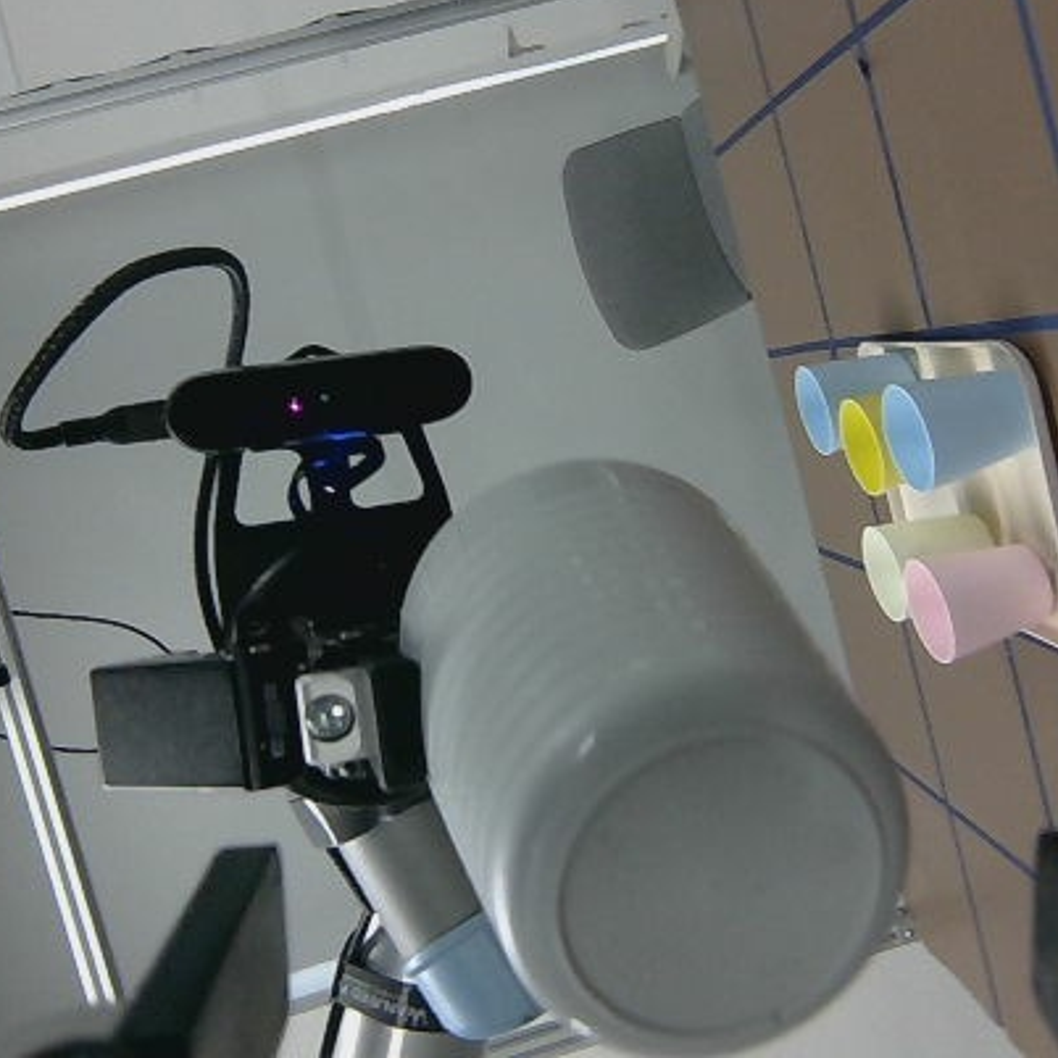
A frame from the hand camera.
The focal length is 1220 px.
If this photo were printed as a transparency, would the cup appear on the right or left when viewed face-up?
right
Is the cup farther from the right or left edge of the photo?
left
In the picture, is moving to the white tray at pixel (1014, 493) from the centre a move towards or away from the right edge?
towards
